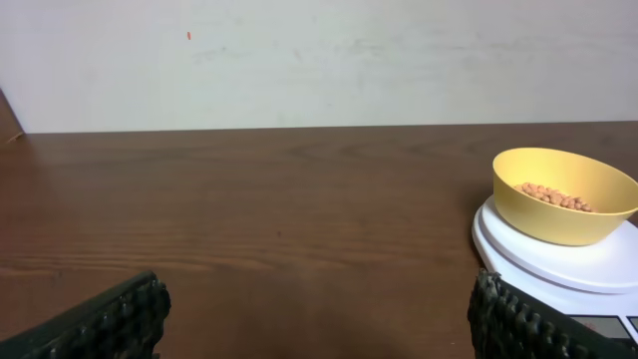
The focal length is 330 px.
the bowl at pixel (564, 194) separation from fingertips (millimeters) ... 348
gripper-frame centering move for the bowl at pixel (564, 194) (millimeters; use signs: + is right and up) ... 253, -88
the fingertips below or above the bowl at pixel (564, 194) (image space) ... below
